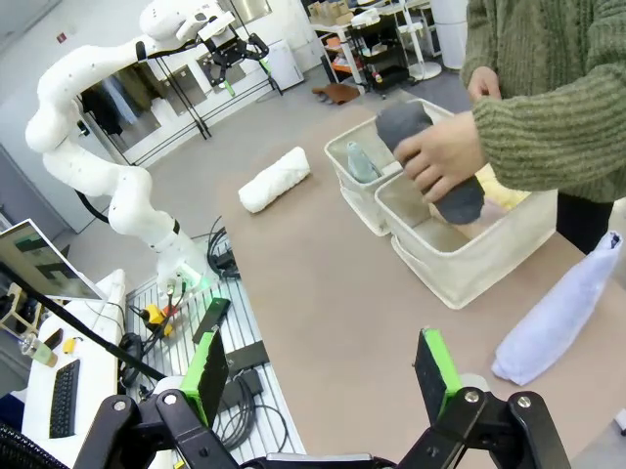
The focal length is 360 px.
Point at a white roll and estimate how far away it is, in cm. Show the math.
Location: (290, 170)
Edges: (242, 204), (305, 158)
Size in pixels = sqrt((305 - 242)^2 + (204 - 158)^2) = 78 px
Physical size ≈ 21.3 cm
Depth = focal length * physical size / size in pixels = 360 * 21.3 / 78 = 98.3 cm
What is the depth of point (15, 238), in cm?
80.9
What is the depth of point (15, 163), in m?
3.404
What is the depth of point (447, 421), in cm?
8.3
